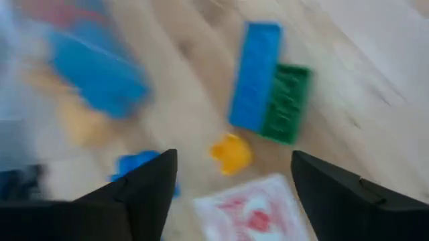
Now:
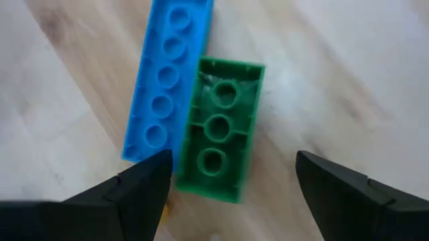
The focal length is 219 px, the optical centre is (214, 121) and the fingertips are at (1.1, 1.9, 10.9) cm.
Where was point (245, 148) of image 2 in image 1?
[299, 114]
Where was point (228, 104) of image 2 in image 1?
[291, 89]
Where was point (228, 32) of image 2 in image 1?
[291, 46]
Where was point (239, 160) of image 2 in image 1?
[294, 120]
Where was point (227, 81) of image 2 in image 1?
[289, 76]
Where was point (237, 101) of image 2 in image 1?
[297, 89]
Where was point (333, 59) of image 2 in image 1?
[365, 61]
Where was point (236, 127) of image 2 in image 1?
[295, 104]
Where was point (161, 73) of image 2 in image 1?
[250, 72]
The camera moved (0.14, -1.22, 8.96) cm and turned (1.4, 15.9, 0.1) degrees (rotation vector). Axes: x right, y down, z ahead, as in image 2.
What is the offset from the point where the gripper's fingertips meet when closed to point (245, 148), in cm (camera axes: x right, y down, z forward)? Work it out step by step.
In image 1: (299, 114)
Lens distortion: small
Corrected for the turn = (299, 114) rotated by (-1.4, -15.9, -0.1) degrees = (234, 120)
Parallax in y = 120 − 148 = -28 px
Pixels from centre = 120 − 121 = -1 px
Depth = (focal length × move down − pixels from centre × move ahead) ÷ parallax = (219 × (-1.22) − (-1) × 8.96) ÷ (-28) = (-267.18 − (-8.96)) ÷ (-28) = -258.22 ÷ (-28) = 9.2 cm
Right of the camera = (x − centre x) × depth ÷ focal length = (245 − 214) × 9.2 ÷ 219 = 1.3 cm
Down from the camera = (y − centre y) × depth ÷ focal length = (148 − 121) × 9.2 ÷ 219 = 1.1 cm
Offset = (right, down, depth) − fingertips = (1.3, 1.1, 9.2) − (1.1, 1.9, 10.9) = (0.2, -0.8, -1.7) cm
Between the fingers? maybe
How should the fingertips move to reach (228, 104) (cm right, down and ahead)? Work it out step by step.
In image 1: (291, 89)
Lens distortion: small
Corrected for the turn = (291, 89) rotated by (-1.4, -15.9, -0.1) degrees = (227, 96)
Parallax in y = 96 − 104 = -8 px, too small to triangulate
Depth by eye ≈ 10.2 cm
Right of the camera = (x − centre x) × depth ÷ focal length = (228 − 214) × 10.2 ÷ 219 = 0.7 cm
Down from the camera = (y − centre y) × depth ÷ focal length = (104 − 121) × 10.2 ÷ 219 = -0.8 cm
Offset = (right, down, depth) − fingertips = (0.7, -0.8, 10.2) − (1.1, 1.9, 10.9) = (-0.4, -2.7, -0.7) cm
Between the fingers? no
